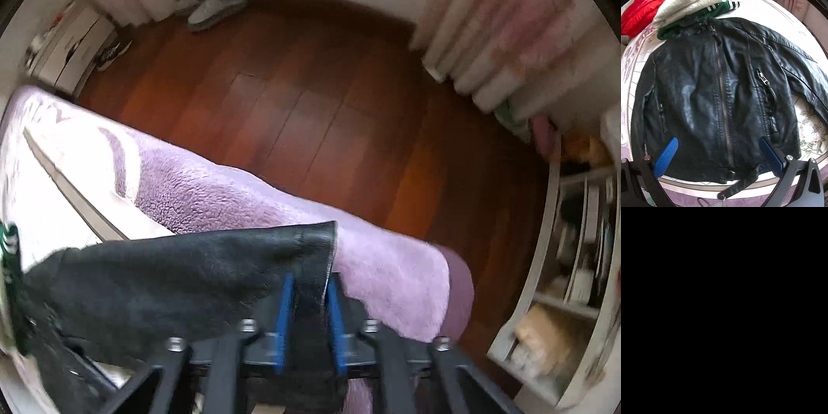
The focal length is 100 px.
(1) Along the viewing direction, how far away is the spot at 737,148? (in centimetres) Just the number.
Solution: 17.8
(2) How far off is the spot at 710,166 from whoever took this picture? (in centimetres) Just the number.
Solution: 18.0
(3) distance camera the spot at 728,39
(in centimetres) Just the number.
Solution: 22.6
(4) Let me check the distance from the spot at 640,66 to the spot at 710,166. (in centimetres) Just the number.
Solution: 52.8
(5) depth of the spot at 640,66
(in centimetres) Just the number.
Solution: 32.3
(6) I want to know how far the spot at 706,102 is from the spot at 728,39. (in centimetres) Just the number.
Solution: 18.3
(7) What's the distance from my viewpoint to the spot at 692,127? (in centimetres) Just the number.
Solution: 20.0
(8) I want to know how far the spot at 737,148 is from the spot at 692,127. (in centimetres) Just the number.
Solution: 10.5
